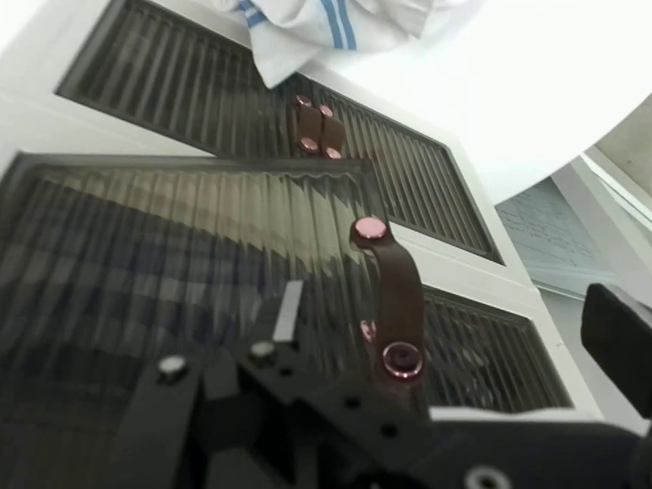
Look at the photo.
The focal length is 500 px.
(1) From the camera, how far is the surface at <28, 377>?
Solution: That's 21.1 cm.
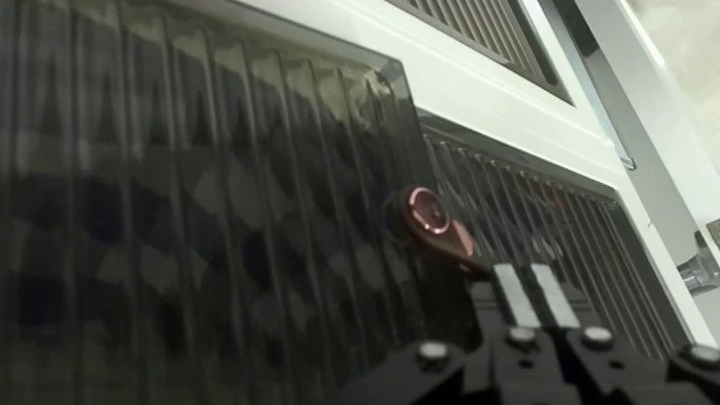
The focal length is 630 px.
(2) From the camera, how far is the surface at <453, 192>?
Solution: That's 26.5 cm.
